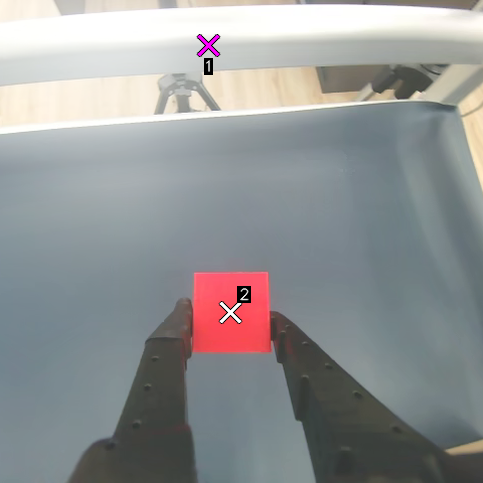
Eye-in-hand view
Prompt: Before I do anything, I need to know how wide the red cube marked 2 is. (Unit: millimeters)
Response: Roughly 36 millimeters.

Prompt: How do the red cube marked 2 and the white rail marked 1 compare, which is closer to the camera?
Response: The red cube.

